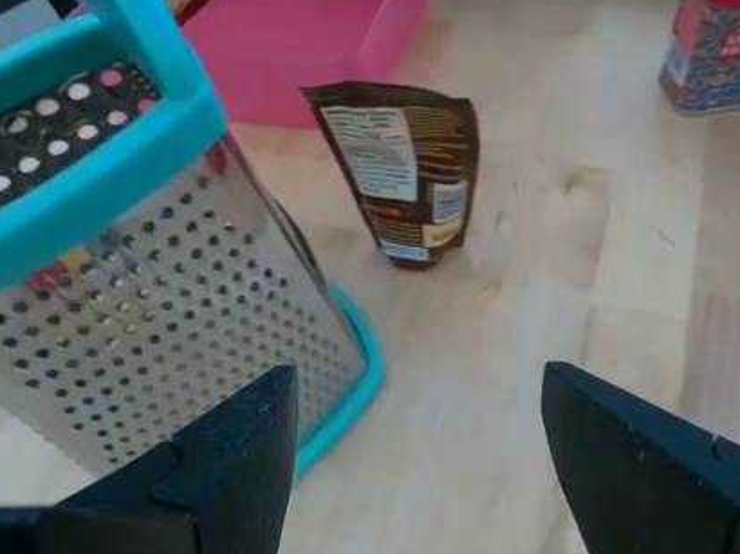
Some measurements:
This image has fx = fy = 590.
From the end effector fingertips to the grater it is 105 mm.
